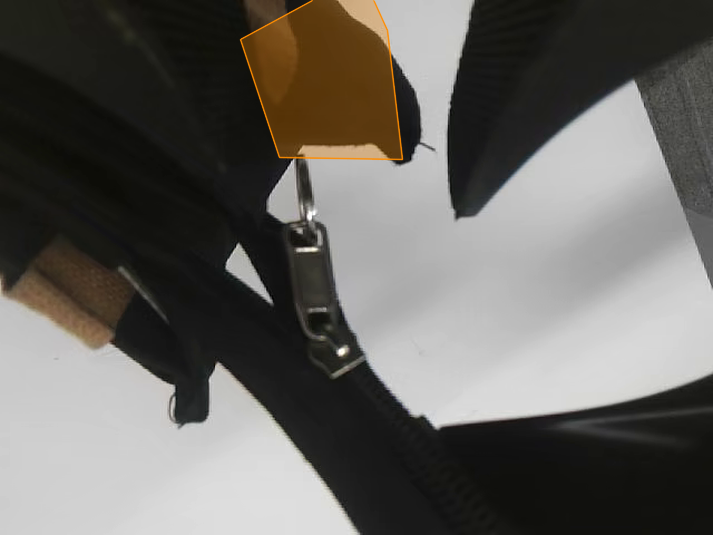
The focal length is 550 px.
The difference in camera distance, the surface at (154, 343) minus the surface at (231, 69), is five centimetres.
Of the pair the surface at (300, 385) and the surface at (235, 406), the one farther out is the surface at (235, 406).
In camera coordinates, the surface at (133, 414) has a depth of thirty-five centimetres.
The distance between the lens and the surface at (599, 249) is thirty-eight centimetres.
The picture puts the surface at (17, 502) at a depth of thirty-five centimetres.
